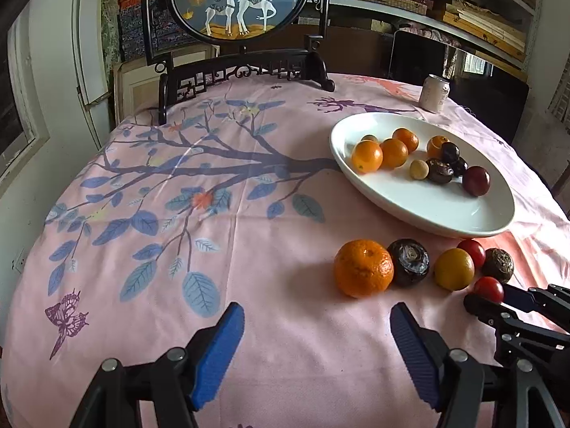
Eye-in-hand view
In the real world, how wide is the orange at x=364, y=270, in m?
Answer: That'd be about 0.042 m.
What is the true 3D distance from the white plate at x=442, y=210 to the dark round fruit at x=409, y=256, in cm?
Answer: Just about 10.1 cm.
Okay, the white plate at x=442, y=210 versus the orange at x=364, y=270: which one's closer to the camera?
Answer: Closer: the orange
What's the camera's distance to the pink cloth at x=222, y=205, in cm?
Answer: It's about 23.3 cm away.
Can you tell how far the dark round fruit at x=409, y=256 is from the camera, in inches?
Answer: 7.5 in, roughly.
